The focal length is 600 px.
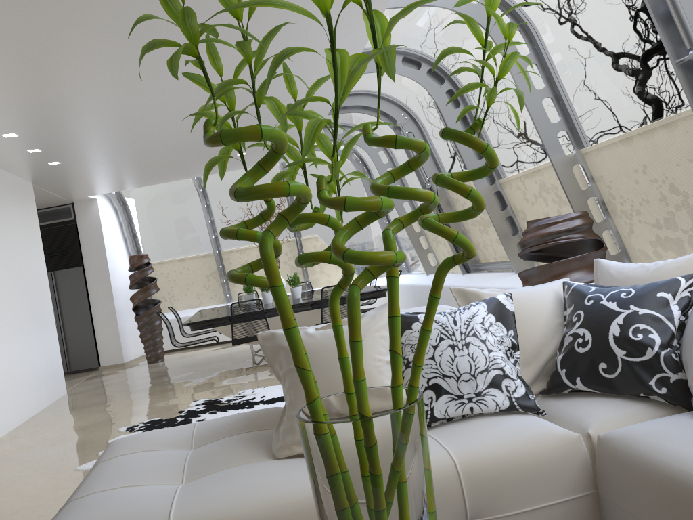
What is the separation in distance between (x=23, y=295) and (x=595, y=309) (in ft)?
22.3

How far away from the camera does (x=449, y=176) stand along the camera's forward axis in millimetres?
883

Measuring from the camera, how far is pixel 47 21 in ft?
12.0

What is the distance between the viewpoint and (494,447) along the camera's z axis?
2.01 meters

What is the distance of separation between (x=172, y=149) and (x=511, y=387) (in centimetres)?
631

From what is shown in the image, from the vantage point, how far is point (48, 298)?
806 cm

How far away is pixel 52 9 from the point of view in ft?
11.6

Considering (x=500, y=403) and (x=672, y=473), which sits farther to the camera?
(x=500, y=403)

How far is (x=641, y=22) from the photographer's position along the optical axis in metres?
3.79

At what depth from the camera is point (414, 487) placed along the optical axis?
0.87 m

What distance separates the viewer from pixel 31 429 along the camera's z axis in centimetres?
605

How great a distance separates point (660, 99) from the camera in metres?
3.93

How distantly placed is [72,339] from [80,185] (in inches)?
115

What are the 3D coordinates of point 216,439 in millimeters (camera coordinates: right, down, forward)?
(-581, 806, 2691)

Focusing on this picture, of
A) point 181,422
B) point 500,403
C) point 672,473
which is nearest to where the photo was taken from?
point 672,473

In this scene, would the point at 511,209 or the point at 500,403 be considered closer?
the point at 500,403

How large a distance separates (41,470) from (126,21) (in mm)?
3254

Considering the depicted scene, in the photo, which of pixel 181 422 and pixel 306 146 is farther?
pixel 181 422

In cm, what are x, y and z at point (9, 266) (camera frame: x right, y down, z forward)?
(-385, 7, 685)

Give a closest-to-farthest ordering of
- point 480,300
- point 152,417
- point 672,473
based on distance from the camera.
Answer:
point 672,473
point 480,300
point 152,417

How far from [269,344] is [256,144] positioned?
157 centimetres

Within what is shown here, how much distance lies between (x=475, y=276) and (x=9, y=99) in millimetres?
5245

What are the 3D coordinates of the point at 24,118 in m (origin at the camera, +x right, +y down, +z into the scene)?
(-2.91, -1.27, 5.42)
